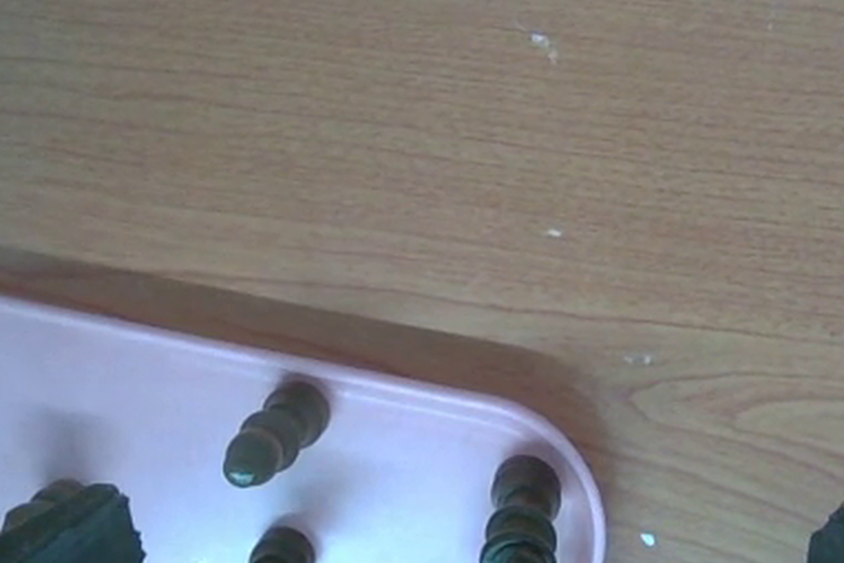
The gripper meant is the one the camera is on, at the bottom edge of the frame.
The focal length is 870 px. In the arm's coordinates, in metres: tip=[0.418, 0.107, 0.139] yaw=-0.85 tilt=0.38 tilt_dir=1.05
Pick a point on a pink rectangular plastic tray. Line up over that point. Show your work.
Pink rectangular plastic tray: at (5, 391)
Where the gripper would land: (545, 328)
Error right in the image ≈ -0.150 m
Error up in the image ≈ -0.022 m
Image right, in the arm's axes = (cos(yaw), sin(yaw)) = (cos(-0.85), sin(-0.85)) = (0.660, -0.751)
Image up, in the arm's axes = (-sin(yaw), cos(yaw)) = (0.751, 0.660)
Move = error right × image right + error up × image up = -0.150 × (0.660, -0.751) + (-0.022) × (0.751, 0.660) = (-0.116, 0.098) m
Target = tip + move = (0.418, 0.107) + (-0.116, 0.098) = (0.302, 0.205) m
Distance to move = √((-0.116)² + 0.098²) = 0.152 m
Lined up before moving (within 0.02 m)? 0.152 ≥ 0.02, so no
